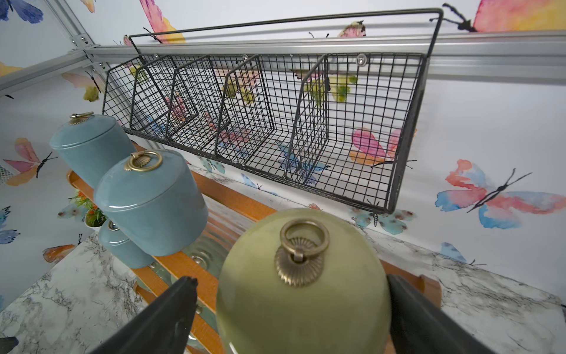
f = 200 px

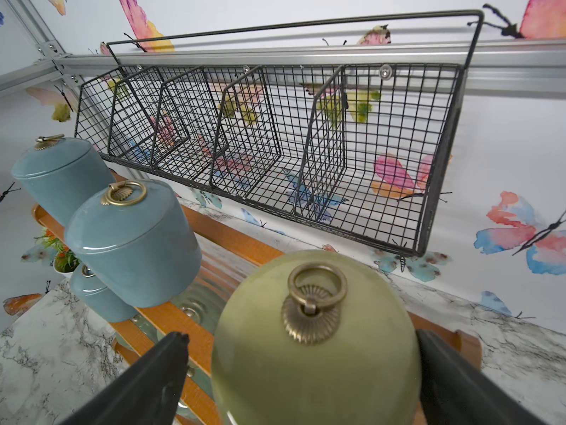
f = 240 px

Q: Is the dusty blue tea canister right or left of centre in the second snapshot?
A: left
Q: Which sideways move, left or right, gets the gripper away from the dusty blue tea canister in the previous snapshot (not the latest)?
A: right
